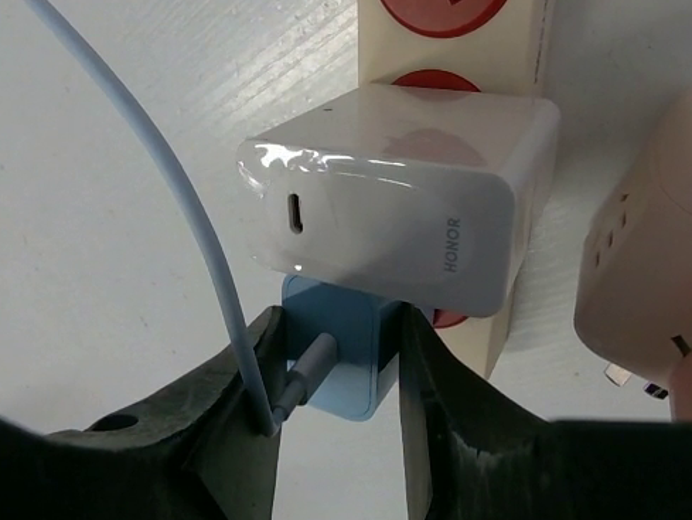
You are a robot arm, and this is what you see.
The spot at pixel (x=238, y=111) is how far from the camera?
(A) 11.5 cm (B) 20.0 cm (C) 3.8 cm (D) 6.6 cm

B

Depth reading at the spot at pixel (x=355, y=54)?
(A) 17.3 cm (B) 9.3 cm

A

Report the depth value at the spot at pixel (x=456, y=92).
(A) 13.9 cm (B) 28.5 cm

A

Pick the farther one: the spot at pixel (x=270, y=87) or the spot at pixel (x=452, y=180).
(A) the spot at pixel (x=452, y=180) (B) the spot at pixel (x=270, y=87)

B

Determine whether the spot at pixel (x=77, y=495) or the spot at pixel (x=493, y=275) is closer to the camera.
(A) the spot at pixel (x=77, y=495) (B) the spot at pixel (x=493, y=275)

A

